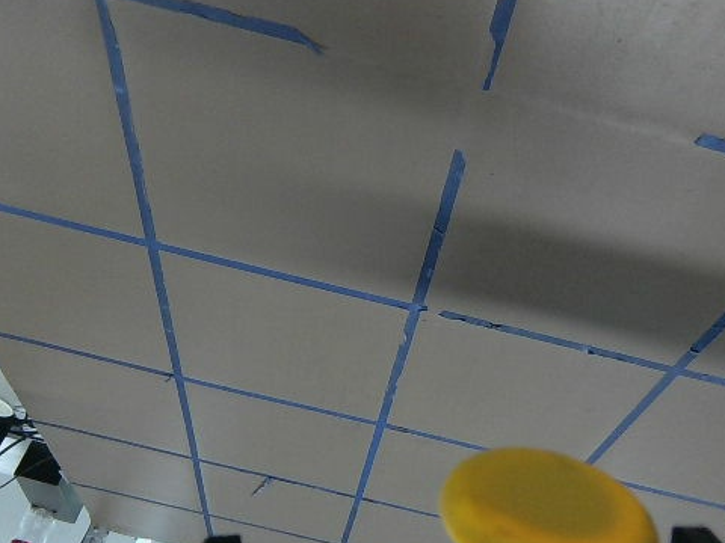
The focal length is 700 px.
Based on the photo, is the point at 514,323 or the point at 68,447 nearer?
the point at 514,323

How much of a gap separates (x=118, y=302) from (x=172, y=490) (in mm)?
537

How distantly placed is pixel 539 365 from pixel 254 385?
0.33 metres

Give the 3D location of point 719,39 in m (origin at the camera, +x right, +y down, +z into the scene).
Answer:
(0.195, -0.127, 0.377)

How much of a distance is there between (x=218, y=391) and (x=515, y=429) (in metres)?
0.35

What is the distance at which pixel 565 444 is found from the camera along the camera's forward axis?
758 millimetres

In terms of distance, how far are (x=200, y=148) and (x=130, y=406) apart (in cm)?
50.1

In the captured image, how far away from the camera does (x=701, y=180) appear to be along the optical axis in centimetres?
45.0

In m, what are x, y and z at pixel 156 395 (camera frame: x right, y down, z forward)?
(-0.253, 0.154, 0.876)

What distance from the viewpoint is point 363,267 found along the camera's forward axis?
595 millimetres

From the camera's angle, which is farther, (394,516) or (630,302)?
(394,516)

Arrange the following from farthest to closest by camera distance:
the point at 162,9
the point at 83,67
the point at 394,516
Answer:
the point at 394,516
the point at 83,67
the point at 162,9

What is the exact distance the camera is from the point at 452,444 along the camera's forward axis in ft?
2.67

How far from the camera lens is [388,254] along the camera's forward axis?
57.6 centimetres

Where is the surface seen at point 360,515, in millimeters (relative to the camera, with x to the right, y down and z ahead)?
(-3, 369, 1053)

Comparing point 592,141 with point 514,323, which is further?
point 514,323

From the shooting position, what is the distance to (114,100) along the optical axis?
51.1 cm

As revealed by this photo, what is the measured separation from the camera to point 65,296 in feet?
2.41

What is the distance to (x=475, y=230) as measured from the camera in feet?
1.75

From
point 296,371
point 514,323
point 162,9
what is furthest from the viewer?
point 296,371

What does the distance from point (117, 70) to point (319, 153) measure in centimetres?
14.6

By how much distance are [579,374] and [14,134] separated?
1.714 ft

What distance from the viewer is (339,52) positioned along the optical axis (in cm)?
43.8
